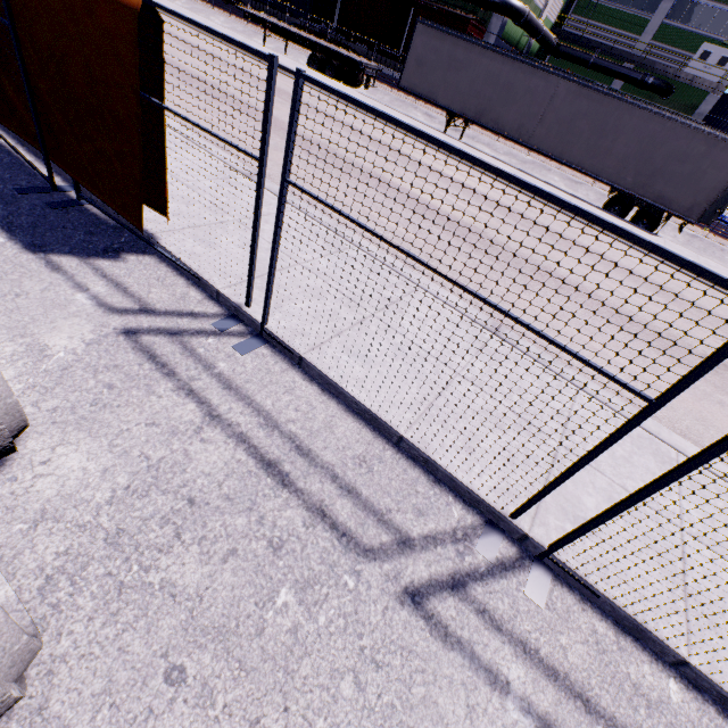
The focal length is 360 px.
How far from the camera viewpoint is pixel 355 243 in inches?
225

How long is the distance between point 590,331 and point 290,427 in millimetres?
6067

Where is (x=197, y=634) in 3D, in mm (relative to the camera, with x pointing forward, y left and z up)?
(1989, 911, -1476)

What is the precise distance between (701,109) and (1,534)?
172 ft

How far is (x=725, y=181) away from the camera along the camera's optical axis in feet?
44.5

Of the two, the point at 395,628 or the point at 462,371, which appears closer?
the point at 395,628

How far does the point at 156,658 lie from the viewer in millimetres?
1876

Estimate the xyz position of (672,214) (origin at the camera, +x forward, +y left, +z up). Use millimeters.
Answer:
(14766, -12528, 6068)

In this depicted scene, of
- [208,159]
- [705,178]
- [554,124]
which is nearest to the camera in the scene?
[208,159]

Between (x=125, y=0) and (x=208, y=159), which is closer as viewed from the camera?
(x=125, y=0)

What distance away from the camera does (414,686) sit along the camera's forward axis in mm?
2104

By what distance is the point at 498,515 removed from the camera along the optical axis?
2.98 metres

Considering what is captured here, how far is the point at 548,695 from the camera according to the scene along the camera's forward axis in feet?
7.44

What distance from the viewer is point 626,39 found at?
34875 mm

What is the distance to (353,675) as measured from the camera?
206cm

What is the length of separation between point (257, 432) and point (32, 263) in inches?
116

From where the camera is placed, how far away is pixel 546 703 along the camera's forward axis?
223 cm

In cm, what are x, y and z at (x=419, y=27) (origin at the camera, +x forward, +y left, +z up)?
(1753, -266, 1619)

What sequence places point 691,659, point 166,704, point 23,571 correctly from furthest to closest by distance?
point 691,659 → point 23,571 → point 166,704

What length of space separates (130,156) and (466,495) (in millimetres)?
4457

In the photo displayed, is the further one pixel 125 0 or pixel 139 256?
pixel 139 256

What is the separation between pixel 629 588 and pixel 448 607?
59.7 inches

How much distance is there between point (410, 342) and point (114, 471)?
3.04 meters
